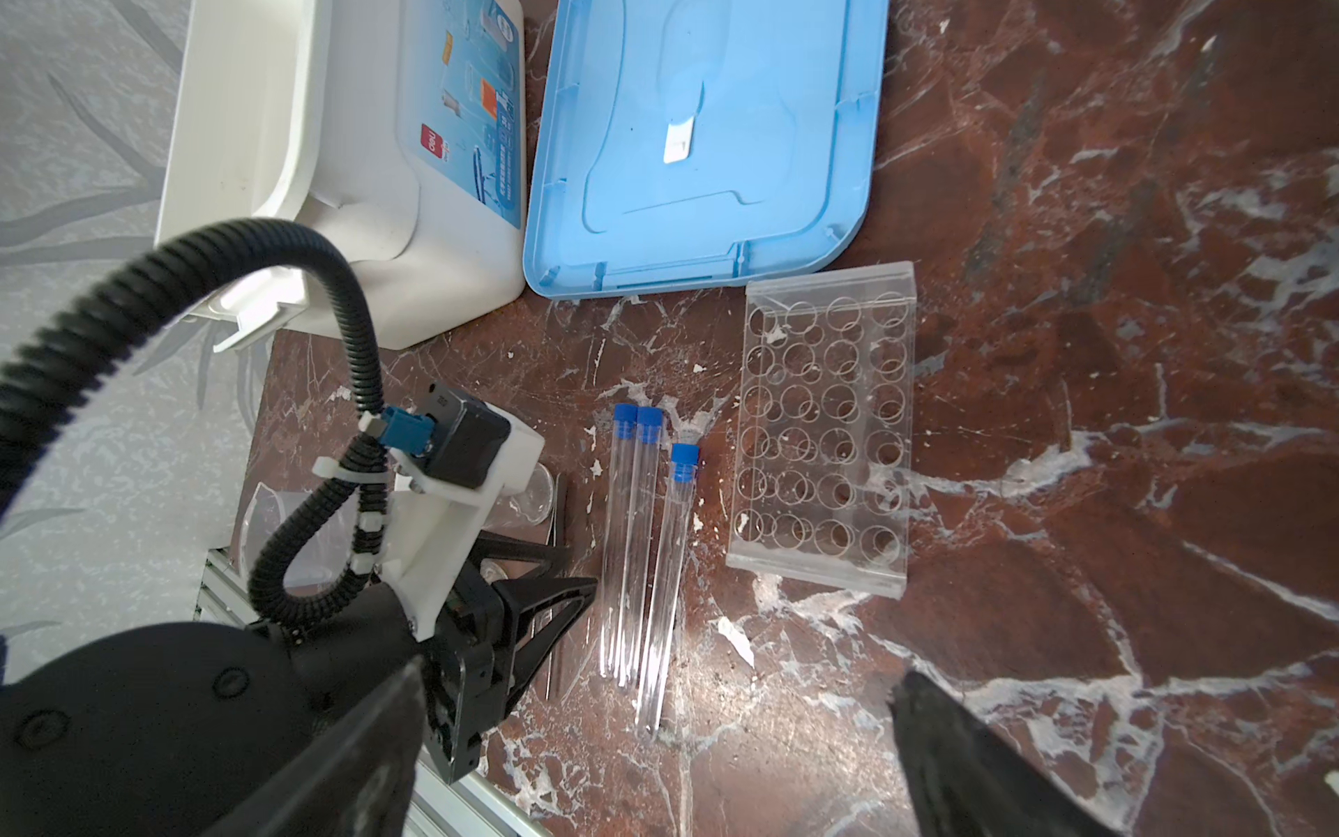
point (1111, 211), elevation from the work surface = 0cm
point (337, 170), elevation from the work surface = 15cm
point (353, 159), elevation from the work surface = 14cm
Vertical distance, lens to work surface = 25cm
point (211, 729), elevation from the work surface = 21cm
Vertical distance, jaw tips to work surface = 17cm
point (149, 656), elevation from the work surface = 22cm
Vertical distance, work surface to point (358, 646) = 15cm
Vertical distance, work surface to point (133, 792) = 22cm
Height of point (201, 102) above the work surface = 16cm
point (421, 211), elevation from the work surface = 10cm
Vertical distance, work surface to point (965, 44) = 0cm
